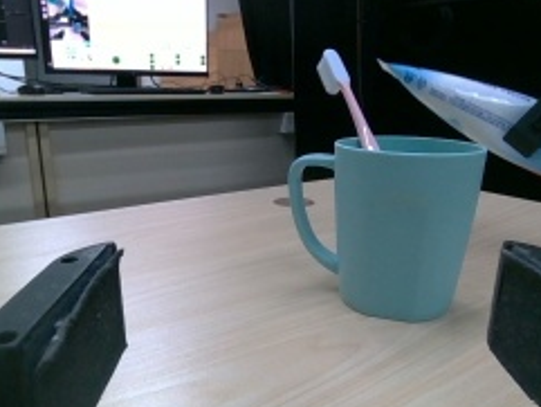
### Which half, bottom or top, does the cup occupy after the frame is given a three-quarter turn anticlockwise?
bottom

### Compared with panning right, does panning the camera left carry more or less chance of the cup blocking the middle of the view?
less

